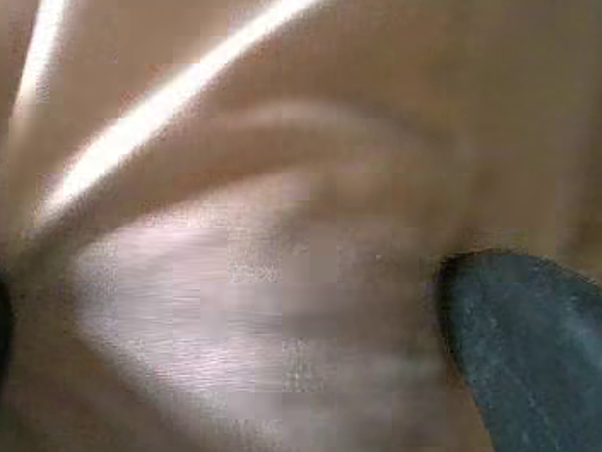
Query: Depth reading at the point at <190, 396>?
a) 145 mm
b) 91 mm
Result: b
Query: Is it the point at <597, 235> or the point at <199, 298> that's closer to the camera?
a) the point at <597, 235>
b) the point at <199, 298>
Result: b
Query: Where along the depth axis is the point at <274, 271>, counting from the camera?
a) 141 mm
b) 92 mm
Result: b
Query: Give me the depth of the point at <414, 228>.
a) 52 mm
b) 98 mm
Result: b
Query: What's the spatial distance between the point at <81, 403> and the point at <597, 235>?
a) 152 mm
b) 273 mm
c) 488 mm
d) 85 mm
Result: d
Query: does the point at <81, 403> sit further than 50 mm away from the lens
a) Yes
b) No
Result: a
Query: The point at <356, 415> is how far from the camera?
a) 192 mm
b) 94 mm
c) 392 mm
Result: b
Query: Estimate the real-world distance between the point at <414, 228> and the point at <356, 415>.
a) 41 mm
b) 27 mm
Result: b
